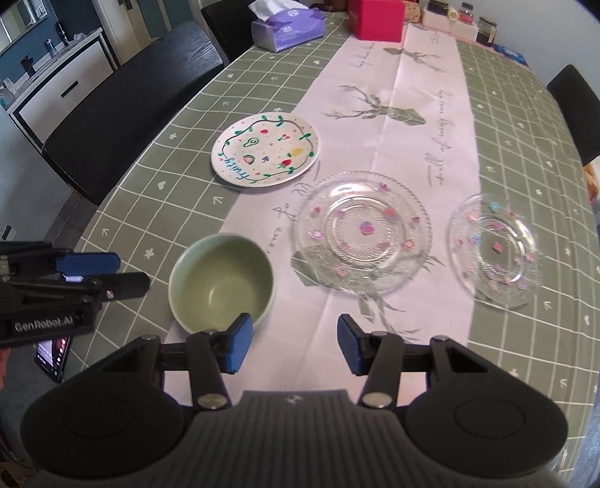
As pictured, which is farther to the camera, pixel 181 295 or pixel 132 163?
pixel 132 163

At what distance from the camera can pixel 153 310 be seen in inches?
11.08

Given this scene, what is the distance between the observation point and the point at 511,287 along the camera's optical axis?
25.8cm

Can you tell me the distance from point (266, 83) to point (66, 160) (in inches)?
14.44

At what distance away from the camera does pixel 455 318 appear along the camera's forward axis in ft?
0.830

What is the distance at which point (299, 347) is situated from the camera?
0.256 metres

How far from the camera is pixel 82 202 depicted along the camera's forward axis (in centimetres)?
131.1

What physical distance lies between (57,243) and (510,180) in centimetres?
192.9

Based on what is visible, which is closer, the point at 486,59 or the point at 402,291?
the point at 402,291

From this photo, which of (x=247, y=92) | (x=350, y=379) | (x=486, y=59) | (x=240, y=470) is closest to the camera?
(x=240, y=470)

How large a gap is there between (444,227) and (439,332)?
0.125 meters

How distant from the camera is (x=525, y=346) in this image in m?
0.227

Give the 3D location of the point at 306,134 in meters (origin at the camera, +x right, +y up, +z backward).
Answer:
(0.015, 0.164, -0.365)

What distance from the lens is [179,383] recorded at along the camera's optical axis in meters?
0.246

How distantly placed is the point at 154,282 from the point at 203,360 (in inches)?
10.20

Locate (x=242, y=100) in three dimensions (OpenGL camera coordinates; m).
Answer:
(-0.092, 0.264, -0.429)

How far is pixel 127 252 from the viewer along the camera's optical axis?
31.6cm
